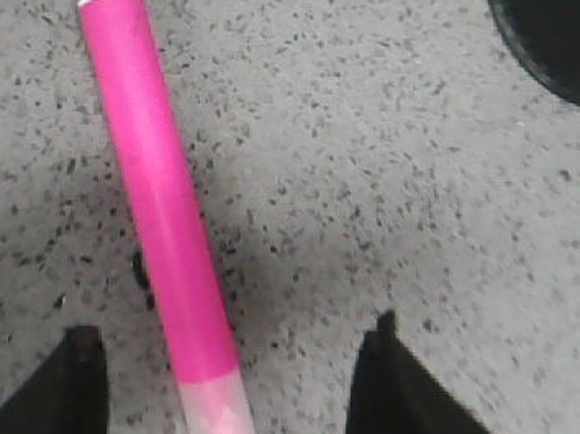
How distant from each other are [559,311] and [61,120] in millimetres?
155

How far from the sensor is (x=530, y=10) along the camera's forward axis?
9.58 inches

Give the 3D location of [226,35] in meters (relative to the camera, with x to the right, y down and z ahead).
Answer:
(-0.017, -0.049, 0.213)

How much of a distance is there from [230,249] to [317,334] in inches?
1.30

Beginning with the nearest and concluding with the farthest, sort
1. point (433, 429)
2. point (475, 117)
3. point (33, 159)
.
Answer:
point (433, 429) → point (33, 159) → point (475, 117)

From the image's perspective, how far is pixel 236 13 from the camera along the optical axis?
21.4 cm

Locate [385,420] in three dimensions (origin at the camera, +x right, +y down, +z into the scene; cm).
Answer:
(1.1, 2.4, 10.0)

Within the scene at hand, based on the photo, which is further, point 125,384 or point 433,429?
point 125,384

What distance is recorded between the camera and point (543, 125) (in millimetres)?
251

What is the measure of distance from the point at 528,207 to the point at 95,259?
130 millimetres

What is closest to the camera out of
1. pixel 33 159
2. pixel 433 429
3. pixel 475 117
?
pixel 433 429

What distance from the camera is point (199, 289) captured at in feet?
0.627

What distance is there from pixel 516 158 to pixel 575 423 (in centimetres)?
7.9

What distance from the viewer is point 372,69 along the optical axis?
22.9cm

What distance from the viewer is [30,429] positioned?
0.273ft

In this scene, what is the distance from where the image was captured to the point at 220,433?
195 mm

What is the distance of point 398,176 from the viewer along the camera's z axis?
9.07 inches

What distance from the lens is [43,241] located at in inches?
7.51

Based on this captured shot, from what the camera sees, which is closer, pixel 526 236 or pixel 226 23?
pixel 226 23

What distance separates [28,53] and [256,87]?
0.060 m

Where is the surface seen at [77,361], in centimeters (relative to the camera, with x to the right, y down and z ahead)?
(-2.6, 1.8, 9.9)

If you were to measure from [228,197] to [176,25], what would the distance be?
4.7 centimetres
